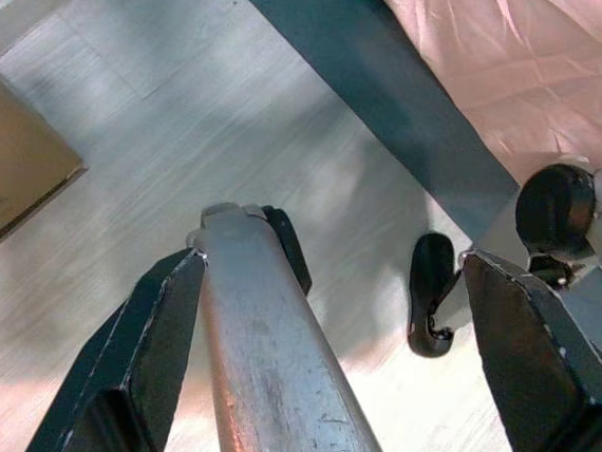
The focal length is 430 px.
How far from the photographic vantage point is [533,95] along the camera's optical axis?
383 millimetres

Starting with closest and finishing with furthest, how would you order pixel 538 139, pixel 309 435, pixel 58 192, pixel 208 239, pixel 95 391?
pixel 95 391 → pixel 309 435 → pixel 208 239 → pixel 538 139 → pixel 58 192

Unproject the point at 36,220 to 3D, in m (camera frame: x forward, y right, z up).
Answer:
(0.587, -0.359, 0.008)

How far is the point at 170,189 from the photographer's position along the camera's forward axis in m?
0.624

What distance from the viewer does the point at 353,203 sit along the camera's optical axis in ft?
2.151

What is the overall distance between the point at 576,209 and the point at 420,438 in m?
0.430

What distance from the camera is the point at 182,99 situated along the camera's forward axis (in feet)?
2.100

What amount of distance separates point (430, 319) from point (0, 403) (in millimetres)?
577

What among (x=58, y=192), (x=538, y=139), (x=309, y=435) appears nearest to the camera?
(x=309, y=435)

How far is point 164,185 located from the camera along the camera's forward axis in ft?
2.045

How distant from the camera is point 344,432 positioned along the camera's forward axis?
14.7 cm

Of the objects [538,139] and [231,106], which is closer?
[538,139]

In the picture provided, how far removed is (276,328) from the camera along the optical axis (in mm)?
182

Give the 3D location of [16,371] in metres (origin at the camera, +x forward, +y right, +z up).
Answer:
(0.561, -0.368, -0.188)

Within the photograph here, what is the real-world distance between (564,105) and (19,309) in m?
0.667

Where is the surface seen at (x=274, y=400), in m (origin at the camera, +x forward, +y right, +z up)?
(0.154, -0.010, -0.062)

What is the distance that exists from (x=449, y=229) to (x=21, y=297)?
61.4cm

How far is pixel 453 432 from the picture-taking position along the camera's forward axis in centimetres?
63.0

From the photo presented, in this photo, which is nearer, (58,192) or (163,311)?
(163,311)

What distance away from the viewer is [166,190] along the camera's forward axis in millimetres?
623

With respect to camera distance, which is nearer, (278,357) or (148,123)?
(278,357)

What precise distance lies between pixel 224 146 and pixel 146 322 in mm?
587

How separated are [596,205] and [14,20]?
69.7 centimetres
